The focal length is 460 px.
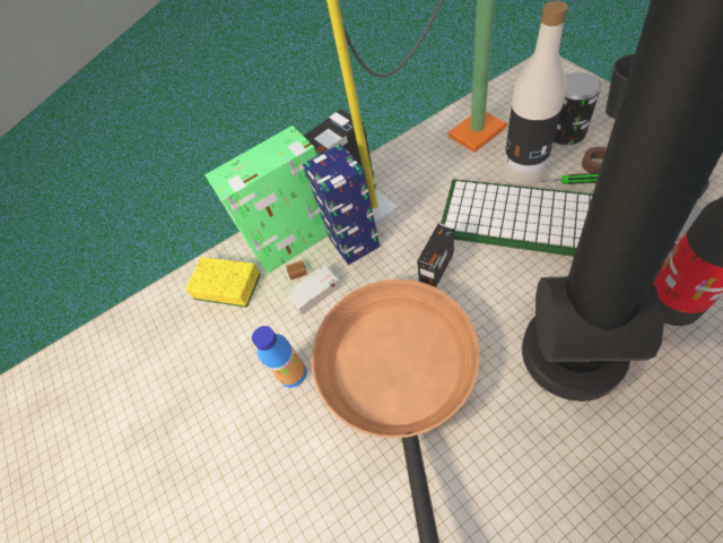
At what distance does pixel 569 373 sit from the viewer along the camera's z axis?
0.603 m

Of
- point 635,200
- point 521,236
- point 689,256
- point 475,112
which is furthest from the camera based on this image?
point 475,112

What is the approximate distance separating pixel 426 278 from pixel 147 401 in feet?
1.576

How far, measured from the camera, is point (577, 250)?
0.475 m

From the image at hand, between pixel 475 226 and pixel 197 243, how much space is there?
167.6 cm

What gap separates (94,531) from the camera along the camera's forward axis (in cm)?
62.4

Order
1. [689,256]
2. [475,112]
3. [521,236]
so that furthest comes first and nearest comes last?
[475,112]
[521,236]
[689,256]

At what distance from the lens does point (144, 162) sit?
2.536 meters

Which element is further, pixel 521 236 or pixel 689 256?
pixel 521 236

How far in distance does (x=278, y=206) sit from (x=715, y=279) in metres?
0.594

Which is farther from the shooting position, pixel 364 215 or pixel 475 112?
pixel 475 112

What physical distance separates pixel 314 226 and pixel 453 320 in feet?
0.960

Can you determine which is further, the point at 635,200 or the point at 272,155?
the point at 272,155

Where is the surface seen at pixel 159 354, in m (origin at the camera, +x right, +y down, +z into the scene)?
(-0.336, 0.138, 0.759)

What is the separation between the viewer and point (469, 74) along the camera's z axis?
2504mm

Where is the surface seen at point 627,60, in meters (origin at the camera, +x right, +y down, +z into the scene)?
(0.492, -0.389, 0.841)

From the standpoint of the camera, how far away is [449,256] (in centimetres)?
74.8

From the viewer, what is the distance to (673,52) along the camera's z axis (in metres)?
0.290

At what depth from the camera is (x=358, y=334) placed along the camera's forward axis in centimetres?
71.7

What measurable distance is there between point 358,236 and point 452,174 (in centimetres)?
25.0

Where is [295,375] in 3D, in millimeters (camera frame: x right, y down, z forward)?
(-96, 150, 662)

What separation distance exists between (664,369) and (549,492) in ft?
0.773

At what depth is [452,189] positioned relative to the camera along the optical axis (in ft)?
2.736
